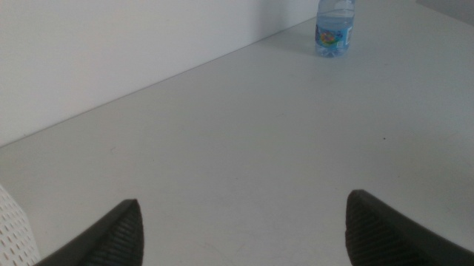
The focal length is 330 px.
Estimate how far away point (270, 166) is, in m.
0.480
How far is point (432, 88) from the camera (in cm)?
55.5
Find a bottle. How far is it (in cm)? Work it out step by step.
Pixel: (335, 19)
Endpoints: (316, 26), (352, 29)
Span in pixels = √((352 - 316)² + (29 - 26)²) = 36 px
Actual span ≈ 6.3 cm
Depth = focal length · actual span / span in pixels = 330 · 6.3 / 36 = 57.8 cm
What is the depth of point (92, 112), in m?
0.613
